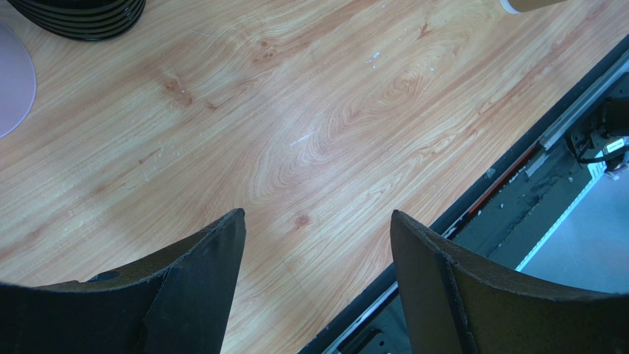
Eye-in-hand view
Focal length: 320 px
what is distance of the bench at (310, 110) to the camera
(in mm) Roughly is fine. Answer in a sentence. The bench at (310, 110) appears at a camera distance of 327 millimetres.
From this vantage point, how far off is pixel (147, 302)? (in mm) Roughly is fine. Answer in a sentence. Pixel (147, 302) has a depth from the camera of 65 millimetres.
Estimate how far from the lens pixel (478, 29) is. (in mm) Roughly is fine. Answer in a sentence. Relative to the camera, pixel (478, 29) sits at a depth of 408 millimetres.
